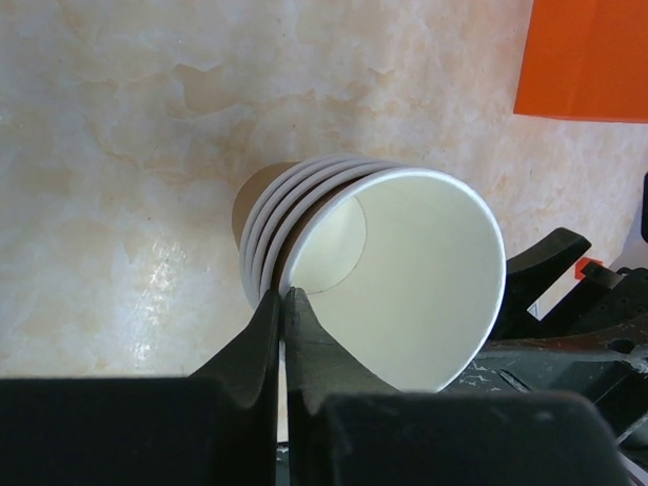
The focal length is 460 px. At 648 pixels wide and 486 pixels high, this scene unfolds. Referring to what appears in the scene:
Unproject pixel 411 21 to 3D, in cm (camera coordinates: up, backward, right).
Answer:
(17.1, -35.5, 6.7)

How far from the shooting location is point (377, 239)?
0.714 feet

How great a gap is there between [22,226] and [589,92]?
459mm

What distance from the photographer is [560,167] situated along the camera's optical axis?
1.881 ft

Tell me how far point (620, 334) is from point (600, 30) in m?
0.335

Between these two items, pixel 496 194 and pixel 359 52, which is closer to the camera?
pixel 359 52

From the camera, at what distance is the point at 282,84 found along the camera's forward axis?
0.968 feet

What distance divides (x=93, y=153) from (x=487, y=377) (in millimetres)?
219

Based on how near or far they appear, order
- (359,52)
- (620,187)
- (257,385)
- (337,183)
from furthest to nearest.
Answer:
(620,187)
(359,52)
(337,183)
(257,385)

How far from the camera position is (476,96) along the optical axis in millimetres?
433

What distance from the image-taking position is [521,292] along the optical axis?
0.867ft

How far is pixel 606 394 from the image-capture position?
20.3cm

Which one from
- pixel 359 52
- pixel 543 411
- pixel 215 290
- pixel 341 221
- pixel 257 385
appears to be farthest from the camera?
pixel 359 52

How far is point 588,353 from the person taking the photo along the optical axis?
189mm

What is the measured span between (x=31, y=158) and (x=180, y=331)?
137mm

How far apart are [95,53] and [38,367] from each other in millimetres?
172

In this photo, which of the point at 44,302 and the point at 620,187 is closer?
the point at 44,302

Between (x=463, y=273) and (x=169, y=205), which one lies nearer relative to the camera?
(x=463, y=273)

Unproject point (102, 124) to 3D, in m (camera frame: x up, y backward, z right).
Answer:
(0.062, -0.230, -0.117)

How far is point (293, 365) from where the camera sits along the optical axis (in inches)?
3.42

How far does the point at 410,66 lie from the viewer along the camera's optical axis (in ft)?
1.205

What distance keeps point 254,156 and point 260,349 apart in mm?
219

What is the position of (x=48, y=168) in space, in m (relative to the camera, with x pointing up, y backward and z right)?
(0.038, -0.218, -0.140)
